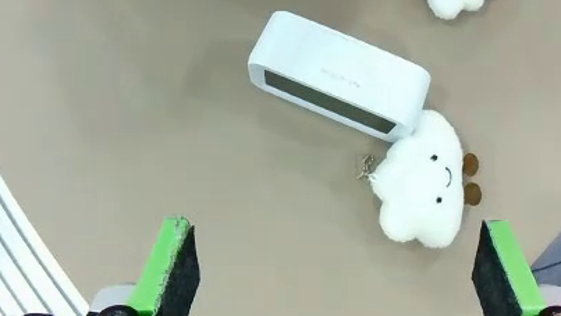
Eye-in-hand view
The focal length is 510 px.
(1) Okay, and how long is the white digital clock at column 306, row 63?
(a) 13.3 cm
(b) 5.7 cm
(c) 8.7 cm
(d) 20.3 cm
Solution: a
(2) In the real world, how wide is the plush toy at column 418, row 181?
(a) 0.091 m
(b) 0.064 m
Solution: a
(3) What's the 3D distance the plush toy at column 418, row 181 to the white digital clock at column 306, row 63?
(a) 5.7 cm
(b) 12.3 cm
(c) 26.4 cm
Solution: b
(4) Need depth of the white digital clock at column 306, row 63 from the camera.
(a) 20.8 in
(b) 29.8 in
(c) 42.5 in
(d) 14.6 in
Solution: d
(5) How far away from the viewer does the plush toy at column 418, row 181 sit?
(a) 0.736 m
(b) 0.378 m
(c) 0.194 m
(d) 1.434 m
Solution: b
